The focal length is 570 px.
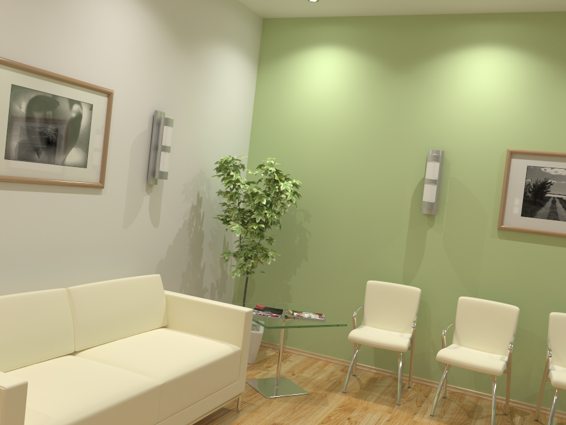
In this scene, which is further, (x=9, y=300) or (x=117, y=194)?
(x=117, y=194)

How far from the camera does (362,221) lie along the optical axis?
5.42 meters

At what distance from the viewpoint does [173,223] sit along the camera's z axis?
4.88 meters

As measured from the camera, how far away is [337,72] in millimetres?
5533

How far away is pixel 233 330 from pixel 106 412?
1.38 metres

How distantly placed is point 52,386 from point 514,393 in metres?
3.77

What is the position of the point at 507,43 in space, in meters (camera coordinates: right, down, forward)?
(1.94, -1.46, 4.89)

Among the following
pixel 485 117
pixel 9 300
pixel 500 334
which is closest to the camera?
pixel 9 300

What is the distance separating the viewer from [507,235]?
4.88 meters

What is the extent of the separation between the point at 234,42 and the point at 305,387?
3.22 metres

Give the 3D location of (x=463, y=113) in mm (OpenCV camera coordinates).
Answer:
(1606, -882, 5040)

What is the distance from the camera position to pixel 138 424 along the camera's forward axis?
301 cm

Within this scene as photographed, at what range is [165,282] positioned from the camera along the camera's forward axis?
4877 millimetres

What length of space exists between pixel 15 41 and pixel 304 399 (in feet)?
10.5

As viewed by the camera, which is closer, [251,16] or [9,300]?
[9,300]

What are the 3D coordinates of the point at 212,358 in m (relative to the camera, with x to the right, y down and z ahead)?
(-0.45, 0.94, 3.66)

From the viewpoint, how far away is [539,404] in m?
4.51

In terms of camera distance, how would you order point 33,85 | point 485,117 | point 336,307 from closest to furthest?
point 33,85
point 485,117
point 336,307

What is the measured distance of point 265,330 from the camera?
583 cm

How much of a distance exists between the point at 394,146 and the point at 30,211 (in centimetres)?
321

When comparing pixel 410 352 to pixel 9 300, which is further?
pixel 410 352

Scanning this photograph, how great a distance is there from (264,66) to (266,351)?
2894 mm

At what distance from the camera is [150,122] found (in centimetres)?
444
